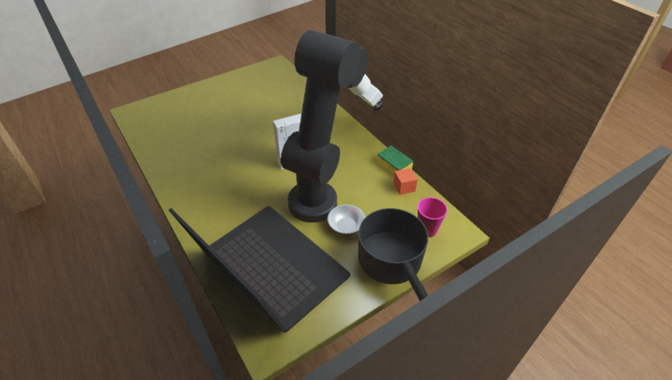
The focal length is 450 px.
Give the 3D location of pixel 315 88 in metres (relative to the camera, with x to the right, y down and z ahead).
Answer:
(-0.048, -0.235, 1.037)

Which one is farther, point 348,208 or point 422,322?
point 348,208

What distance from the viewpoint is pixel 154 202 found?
2.11 m

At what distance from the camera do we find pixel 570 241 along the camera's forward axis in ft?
2.35

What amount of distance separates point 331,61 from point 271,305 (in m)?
0.57

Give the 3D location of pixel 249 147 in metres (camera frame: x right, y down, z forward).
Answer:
(-0.282, -0.138, 1.459)

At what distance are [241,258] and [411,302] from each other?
33.77 inches

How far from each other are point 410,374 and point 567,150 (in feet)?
2.78

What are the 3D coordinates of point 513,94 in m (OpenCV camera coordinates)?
(0.511, -0.274, 1.292)

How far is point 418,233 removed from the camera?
1151 millimetres

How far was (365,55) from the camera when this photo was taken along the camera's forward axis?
122.6cm

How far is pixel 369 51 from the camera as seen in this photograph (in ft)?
5.94

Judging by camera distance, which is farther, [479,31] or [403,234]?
[479,31]

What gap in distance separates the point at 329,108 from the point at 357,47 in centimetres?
15.1

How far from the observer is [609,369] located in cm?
157.9

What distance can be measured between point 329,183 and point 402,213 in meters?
0.28

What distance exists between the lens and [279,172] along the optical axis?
138.1 centimetres

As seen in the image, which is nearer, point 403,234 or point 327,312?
point 327,312

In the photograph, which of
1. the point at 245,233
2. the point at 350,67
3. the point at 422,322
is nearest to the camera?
the point at 422,322

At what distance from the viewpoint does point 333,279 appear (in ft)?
3.62

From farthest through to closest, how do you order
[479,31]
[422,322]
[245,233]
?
[479,31] > [245,233] > [422,322]

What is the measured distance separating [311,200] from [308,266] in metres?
0.18

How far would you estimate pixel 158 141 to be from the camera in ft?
4.85
